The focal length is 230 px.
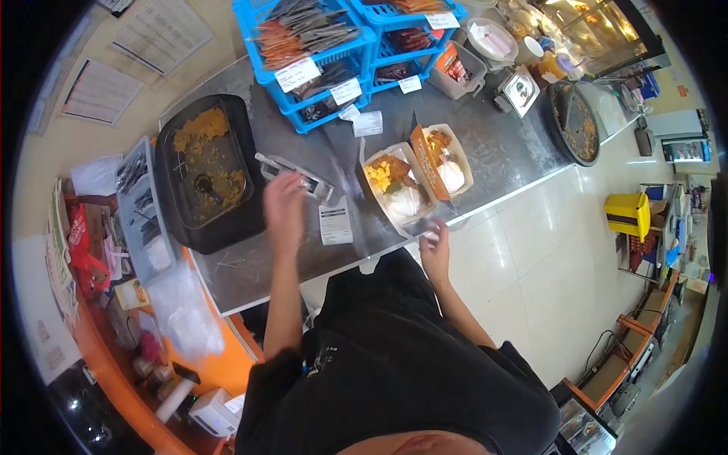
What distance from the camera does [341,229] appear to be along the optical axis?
611 mm

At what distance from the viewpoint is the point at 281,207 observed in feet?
1.26

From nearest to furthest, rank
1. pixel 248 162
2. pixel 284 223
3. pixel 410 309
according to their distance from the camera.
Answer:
pixel 284 223 < pixel 410 309 < pixel 248 162

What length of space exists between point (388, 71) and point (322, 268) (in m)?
0.60

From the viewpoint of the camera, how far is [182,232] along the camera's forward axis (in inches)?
23.09

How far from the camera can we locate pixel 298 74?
0.28 metres

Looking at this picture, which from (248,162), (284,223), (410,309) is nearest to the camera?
(284,223)

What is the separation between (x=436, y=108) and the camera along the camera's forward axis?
60.0cm

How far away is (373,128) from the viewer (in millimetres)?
591

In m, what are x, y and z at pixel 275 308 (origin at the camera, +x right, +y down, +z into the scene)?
(-0.174, 0.142, 0.385)

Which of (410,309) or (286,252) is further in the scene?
(410,309)

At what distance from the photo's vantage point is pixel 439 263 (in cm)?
50.8

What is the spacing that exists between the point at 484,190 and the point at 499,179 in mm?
73

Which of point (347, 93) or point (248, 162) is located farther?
point (248, 162)

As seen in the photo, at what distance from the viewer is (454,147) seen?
59.6 cm

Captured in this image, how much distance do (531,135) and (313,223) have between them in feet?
2.61

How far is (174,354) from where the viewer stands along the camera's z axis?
62.3cm

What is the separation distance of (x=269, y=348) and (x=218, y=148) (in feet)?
1.93

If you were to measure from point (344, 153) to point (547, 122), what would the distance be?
0.76 meters

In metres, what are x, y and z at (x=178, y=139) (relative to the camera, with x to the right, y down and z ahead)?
(-0.647, -0.307, 0.539)

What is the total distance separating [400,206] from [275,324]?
1.337 feet

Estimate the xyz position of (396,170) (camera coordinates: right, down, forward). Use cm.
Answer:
(6.9, -15.9, 59.8)
